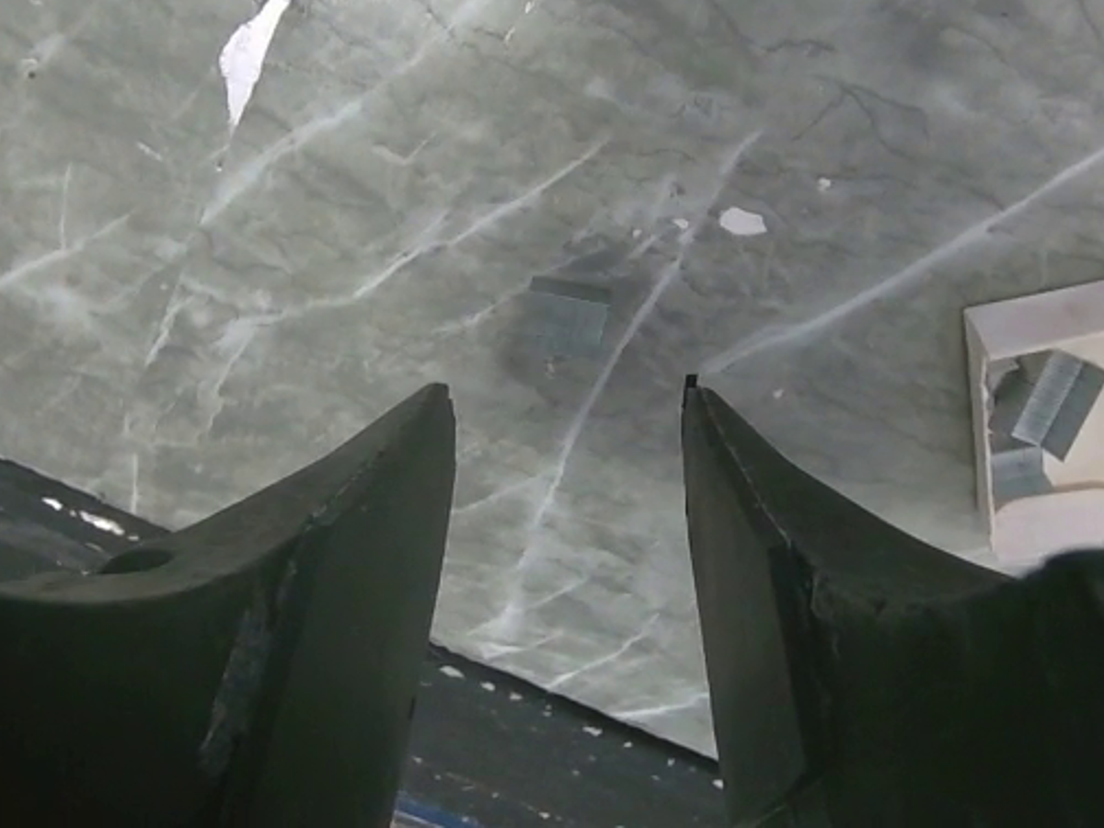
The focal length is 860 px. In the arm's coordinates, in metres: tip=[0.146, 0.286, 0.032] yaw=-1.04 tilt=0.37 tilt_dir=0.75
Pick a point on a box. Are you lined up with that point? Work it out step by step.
Box: pixel (1070, 362)
Spot straight below the gripper: (578, 345)
Gap right in the image ≈ 0.090 m
Gap up in the image ≈ 0.002 m
Image right, in the arm's axes = (cos(yaw), sin(yaw)) = (cos(-1.04), sin(-1.04)) = (0.506, -0.862)
Image up, in the arm's axes = (-sin(yaw), cos(yaw)) = (0.862, 0.506)
Move = gap right * image right + gap up * image up = 0.090 * (0.506, -0.862) + 0.002 * (0.862, 0.506) = (0.047, -0.077) m
New position = tip + move = (0.146, 0.286) + (0.047, -0.077) = (0.193, 0.209) m
Distance to move = sqrt(0.047^2 + (-0.077)^2) = 0.090 m
Lined up (within 0.02 m)? 0.090 >= 0.02, so no
